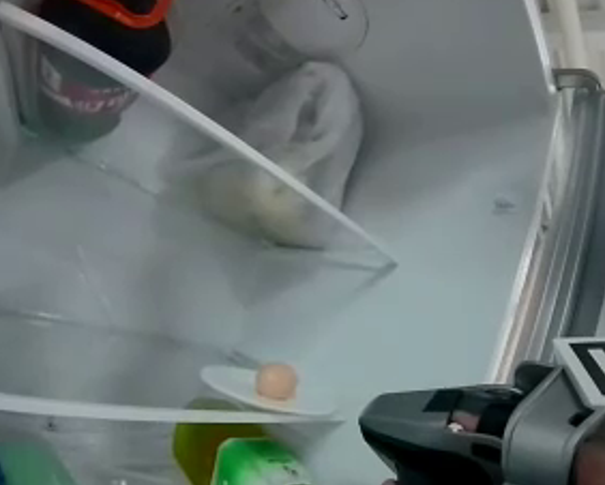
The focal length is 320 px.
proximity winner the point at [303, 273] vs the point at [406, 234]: The point at [406, 234].
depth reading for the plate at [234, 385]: 31.7 centimeters.
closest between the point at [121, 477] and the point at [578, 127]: The point at [578, 127].
